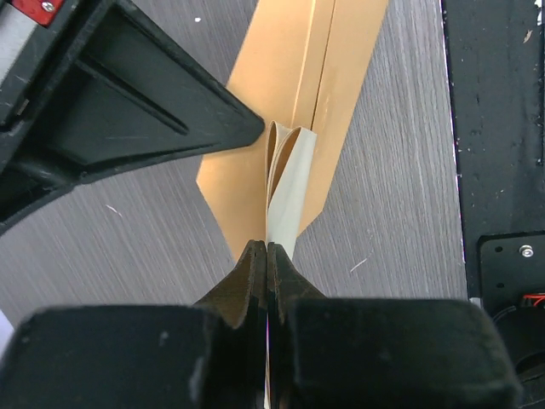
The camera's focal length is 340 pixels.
<question>am i right that the spot at pixel (332, 224) is further from camera than the spot at pixel (311, 308)
(Y/N)</question>
<answer>Y.</answer>
<question>does the spot at pixel (80, 169) sit further than 0.2 m away from the lens
(Y/N)</question>
<answer>N.</answer>
<question>Estimate depth: the spot at pixel (44, 129). (in meters)</question>
<answer>Approximately 0.112 m.</answer>
<question>how far past the spot at pixel (81, 67) is the spot at pixel (40, 308), depth-wise
(in meters)</question>
<answer>Approximately 0.422 m.</answer>
<question>Could you estimate how far the spot at pixel (388, 128) is from the camera? (in meters)</question>
<answer>It's roughly 0.287 m from the lens.</answer>
<question>Kindly provide the distance between the spot at pixel (311, 308) and the spot at pixel (80, 169). (in meters)</question>
<answer>It's about 0.116 m.</answer>
